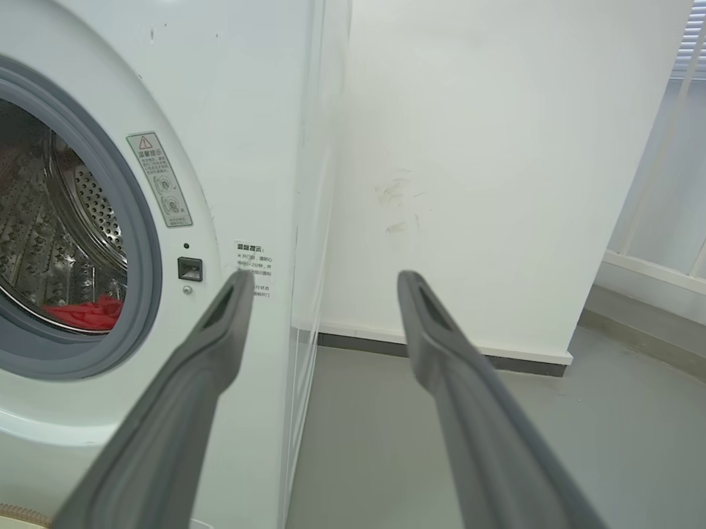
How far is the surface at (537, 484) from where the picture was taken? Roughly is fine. Approximately 6 cm.
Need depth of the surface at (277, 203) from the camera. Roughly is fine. The camera is 28 cm from the surface at (277, 203).
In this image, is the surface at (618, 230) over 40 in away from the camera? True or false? true
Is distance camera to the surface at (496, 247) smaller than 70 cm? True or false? false
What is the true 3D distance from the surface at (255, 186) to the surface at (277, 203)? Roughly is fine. Estimated: 2 cm.
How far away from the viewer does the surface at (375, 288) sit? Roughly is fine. Depth: 100 cm.
